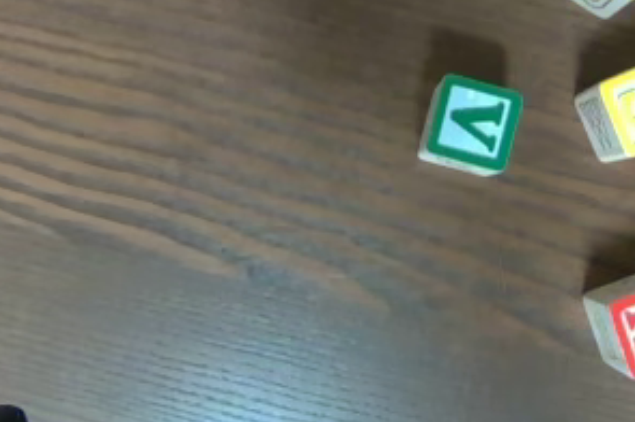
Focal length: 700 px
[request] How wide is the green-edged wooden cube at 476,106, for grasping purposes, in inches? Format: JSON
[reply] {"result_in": 1.2}
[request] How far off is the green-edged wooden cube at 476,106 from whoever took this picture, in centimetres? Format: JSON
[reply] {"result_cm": 25.7}
